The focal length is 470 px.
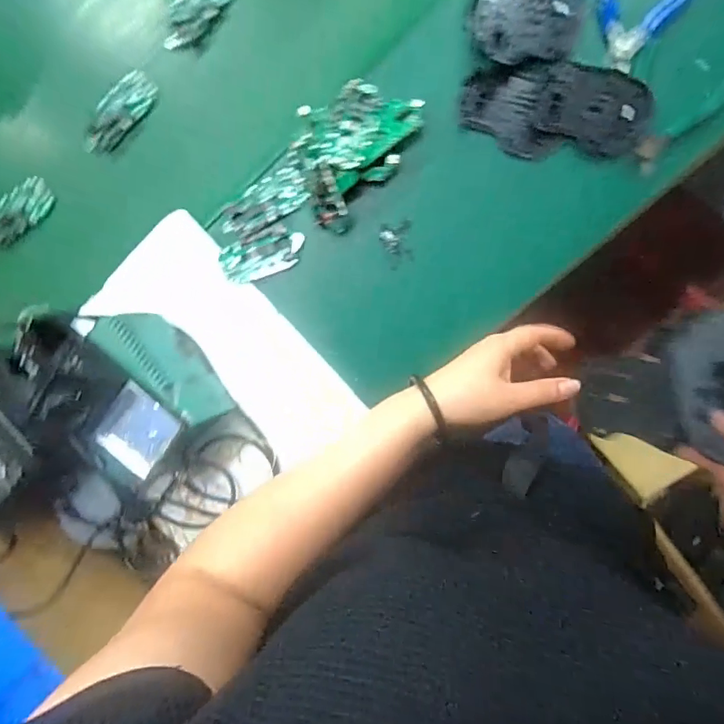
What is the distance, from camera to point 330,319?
530mm

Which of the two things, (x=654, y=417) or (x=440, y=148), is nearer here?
(x=654, y=417)

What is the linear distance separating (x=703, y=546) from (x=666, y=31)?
0.704 meters

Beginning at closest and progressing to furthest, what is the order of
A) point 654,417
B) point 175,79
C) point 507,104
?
1. point 654,417
2. point 507,104
3. point 175,79

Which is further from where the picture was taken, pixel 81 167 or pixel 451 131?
pixel 81 167

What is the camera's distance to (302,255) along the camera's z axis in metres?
0.523

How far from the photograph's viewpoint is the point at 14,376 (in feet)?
1.369

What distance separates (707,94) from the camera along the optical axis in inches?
17.89

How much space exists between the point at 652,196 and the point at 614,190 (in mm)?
40

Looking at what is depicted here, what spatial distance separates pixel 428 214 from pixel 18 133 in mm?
481

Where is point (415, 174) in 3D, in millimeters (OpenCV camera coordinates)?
(58, -202, 502)

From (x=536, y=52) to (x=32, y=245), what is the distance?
0.602 meters

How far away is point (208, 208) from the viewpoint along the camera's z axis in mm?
580

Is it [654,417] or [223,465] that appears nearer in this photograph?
[654,417]

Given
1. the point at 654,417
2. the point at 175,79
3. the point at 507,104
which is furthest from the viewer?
the point at 175,79

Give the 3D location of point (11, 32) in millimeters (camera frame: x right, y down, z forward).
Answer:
(-397, -374, 545)

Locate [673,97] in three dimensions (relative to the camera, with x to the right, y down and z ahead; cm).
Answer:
(31.0, -26.4, 45.8)

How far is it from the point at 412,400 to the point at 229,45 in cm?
46.5

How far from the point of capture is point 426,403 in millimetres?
345

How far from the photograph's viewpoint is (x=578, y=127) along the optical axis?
1.540 ft

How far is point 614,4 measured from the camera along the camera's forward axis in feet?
1.506

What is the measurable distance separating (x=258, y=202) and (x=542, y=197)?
30.6 cm

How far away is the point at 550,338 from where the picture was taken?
1.262 ft
